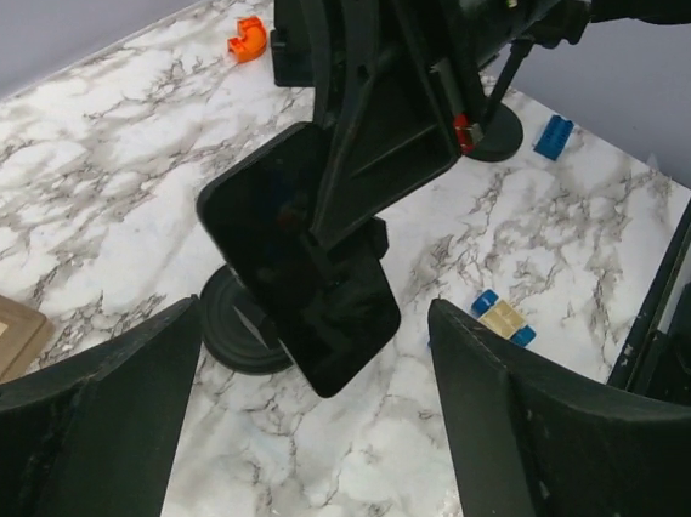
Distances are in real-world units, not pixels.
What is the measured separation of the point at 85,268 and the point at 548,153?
0.559m

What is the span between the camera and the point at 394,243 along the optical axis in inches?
20.25

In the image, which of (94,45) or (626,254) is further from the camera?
(94,45)

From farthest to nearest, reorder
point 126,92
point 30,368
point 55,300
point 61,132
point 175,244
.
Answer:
point 126,92, point 61,132, point 175,244, point 55,300, point 30,368

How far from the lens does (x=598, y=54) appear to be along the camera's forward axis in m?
0.629

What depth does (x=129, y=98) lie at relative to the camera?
1.865ft

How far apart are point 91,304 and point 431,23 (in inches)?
14.98

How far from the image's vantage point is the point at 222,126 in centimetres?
56.6

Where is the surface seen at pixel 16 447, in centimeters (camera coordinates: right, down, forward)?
(-4.4, 2.5, 6.2)

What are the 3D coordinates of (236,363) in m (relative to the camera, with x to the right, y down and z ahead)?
(-0.095, 0.091, 0.413)

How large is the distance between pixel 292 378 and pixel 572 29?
1.381ft

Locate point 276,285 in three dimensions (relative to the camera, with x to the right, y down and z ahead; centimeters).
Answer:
(-3.4, 1.3, 23.5)

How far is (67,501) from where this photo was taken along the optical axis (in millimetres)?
74

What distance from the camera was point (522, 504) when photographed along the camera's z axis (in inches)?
3.13

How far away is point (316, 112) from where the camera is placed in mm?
236

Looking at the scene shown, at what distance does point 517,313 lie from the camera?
18.25 inches

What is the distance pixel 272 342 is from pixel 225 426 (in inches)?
7.03

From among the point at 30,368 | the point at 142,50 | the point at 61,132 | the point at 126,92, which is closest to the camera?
the point at 30,368

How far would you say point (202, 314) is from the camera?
0.431 metres

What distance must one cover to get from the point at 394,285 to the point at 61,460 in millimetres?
425

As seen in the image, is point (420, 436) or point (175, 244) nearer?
point (420, 436)

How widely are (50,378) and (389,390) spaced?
1.212ft

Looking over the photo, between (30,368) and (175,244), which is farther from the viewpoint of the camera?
(175,244)
